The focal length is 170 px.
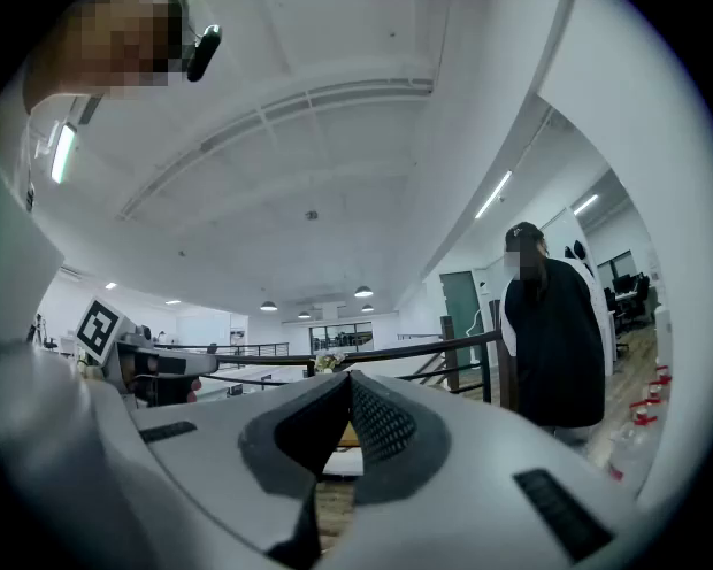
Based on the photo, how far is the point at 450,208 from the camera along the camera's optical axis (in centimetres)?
167.2

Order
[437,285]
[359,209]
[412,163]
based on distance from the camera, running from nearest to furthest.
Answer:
[412,163]
[359,209]
[437,285]

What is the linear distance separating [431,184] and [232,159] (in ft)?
9.369

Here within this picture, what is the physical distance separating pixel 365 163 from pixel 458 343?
2688 mm

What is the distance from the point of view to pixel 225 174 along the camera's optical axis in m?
2.084

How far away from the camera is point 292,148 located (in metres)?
2.005

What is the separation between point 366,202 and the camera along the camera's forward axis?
10.176 ft

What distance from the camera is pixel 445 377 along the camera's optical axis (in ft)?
7.735

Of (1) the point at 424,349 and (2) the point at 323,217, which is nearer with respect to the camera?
(1) the point at 424,349

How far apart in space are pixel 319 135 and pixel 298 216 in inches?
63.87

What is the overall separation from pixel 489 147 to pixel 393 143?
164.0 centimetres

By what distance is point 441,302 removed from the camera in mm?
3614

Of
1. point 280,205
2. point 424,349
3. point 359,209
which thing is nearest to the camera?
point 424,349

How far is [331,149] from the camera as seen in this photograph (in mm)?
2096

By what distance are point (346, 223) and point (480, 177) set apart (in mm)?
2804

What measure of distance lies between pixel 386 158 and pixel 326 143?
93.5 centimetres

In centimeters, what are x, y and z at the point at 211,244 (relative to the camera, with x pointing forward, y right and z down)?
(337.7, -349.4, -99.3)

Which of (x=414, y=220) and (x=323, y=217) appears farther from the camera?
(x=323, y=217)

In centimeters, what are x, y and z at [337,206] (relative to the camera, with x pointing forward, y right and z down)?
(309.6, -35.5, -149.0)

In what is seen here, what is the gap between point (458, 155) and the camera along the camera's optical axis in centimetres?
125.5

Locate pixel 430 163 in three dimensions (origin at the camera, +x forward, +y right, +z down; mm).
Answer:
(1808, 925, -1506)

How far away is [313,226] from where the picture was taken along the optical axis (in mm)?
3534

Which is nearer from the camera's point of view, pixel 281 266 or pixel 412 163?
pixel 412 163
